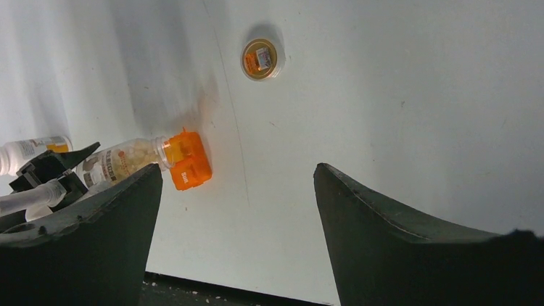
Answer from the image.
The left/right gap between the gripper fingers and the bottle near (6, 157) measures 32.0 cm left.
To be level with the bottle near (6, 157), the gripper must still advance 16.2 cm.
